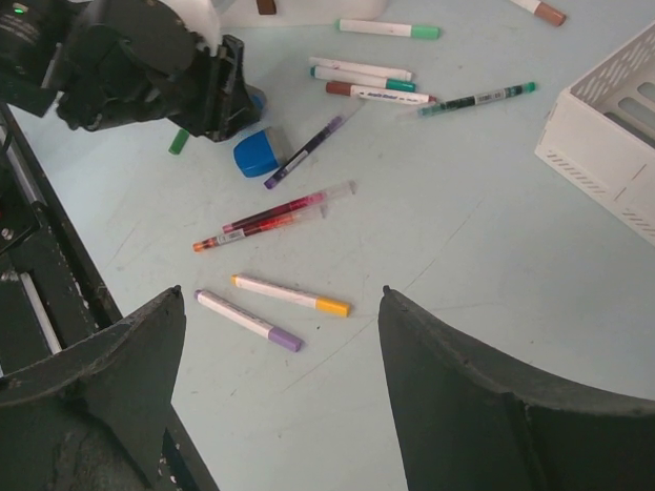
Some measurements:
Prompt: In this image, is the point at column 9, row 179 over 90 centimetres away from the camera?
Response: No

